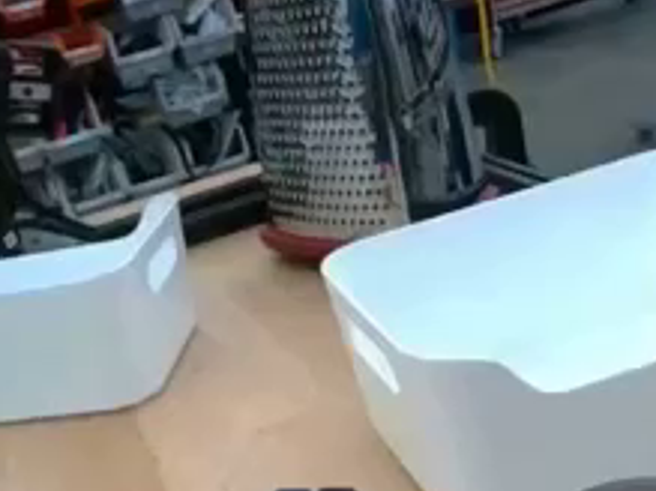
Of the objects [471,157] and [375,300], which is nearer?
[375,300]

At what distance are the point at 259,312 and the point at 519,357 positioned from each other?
0.196m

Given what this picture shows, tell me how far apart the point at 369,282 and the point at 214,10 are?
199.7 centimetres

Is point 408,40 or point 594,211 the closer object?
point 594,211

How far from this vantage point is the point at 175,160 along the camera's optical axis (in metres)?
2.423

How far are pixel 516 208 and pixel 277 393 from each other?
156mm

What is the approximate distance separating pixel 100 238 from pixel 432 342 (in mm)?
392

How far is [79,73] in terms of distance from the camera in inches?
89.88

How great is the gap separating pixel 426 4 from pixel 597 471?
0.343 m

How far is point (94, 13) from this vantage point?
2.264 meters

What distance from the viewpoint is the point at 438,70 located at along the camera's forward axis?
2.066 feet

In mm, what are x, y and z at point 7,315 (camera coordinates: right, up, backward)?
(-170, -37, -498)

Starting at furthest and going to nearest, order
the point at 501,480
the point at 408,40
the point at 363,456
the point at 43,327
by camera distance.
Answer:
the point at 408,40, the point at 43,327, the point at 363,456, the point at 501,480

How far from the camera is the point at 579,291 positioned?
19.13 inches

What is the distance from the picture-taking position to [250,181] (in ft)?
2.762

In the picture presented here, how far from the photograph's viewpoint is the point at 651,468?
0.372 m

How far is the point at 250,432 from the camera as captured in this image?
48.2 cm

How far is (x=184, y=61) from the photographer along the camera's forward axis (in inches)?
91.95

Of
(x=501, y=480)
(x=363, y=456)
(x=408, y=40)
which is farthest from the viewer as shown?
(x=408, y=40)

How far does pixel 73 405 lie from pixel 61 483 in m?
0.058

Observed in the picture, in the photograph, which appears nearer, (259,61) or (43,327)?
(43,327)

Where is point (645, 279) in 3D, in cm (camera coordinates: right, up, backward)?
(15.2, -1.8, -49.2)

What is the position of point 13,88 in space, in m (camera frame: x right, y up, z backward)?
(-0.190, 0.095, -0.582)
